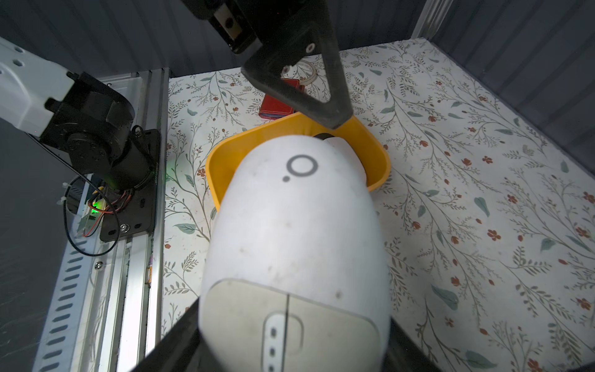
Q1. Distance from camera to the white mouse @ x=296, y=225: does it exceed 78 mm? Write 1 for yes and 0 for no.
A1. 0

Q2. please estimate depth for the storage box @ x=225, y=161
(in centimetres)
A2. Roughly 32.6 cm from the viewpoint.

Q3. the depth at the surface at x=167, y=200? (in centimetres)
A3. Maybe 33.3 cm.

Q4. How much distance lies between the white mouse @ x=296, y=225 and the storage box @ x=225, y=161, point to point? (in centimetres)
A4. Approximately 28.6 cm.

